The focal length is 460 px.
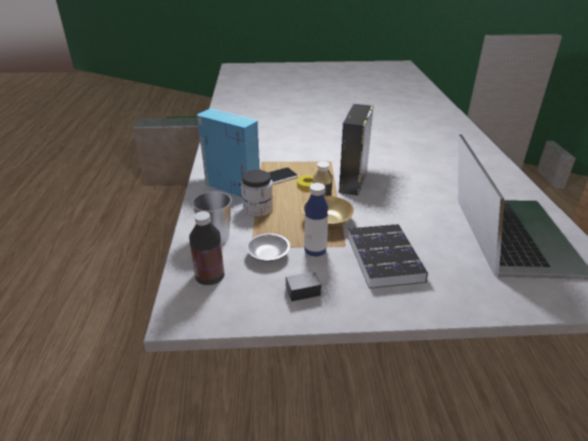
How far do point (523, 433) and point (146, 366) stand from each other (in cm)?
141.2

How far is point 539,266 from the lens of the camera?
0.999 meters

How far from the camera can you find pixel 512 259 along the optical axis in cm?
102.1

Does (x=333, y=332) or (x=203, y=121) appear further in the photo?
(x=203, y=121)

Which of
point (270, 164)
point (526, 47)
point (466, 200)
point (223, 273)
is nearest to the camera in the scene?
point (223, 273)

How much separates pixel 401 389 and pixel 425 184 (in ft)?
2.784

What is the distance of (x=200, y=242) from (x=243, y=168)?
357 mm

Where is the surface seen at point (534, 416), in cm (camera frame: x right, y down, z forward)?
(86.1, 70.3, 164.2)

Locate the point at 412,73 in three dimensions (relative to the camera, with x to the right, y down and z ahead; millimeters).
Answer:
(585, -731, 2273)

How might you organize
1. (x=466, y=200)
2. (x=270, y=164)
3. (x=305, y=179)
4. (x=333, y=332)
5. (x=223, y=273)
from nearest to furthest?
(x=333, y=332) → (x=223, y=273) → (x=466, y=200) → (x=305, y=179) → (x=270, y=164)

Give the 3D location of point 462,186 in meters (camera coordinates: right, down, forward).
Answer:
(0.431, -0.086, 1.171)

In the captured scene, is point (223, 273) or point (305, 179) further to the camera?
point (305, 179)

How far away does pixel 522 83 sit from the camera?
231.6 centimetres

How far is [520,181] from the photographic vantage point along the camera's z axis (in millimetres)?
1346

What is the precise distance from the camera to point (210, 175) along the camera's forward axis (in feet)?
4.252

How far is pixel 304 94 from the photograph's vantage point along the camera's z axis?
2005 mm

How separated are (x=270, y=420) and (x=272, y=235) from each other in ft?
2.862

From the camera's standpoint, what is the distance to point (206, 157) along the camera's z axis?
127.2cm

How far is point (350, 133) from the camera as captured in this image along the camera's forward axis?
118.4 centimetres

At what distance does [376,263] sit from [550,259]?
1.302 feet

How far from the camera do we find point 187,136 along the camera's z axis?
2.864 m

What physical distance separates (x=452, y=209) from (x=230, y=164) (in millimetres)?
605
